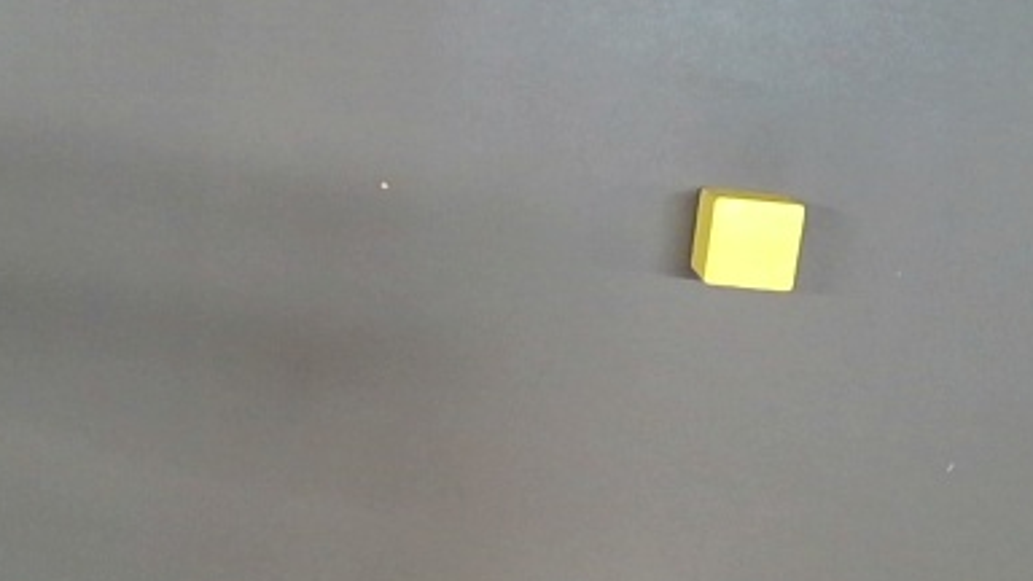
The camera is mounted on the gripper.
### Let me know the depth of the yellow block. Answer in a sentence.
The depth of the yellow block is 575 mm.

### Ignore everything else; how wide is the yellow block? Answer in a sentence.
Edge to edge, the yellow block spans 57 mm.

